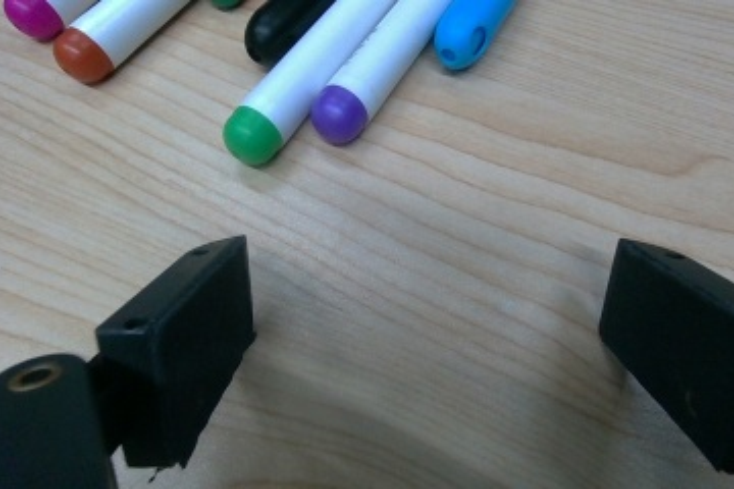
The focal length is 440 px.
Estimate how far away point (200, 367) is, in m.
0.07
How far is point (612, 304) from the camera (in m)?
0.09
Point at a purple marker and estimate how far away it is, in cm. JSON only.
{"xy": [351, 98], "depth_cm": 11.8}
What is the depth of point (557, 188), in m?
0.12
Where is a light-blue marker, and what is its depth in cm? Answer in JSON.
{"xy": [472, 21], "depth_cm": 12.9}
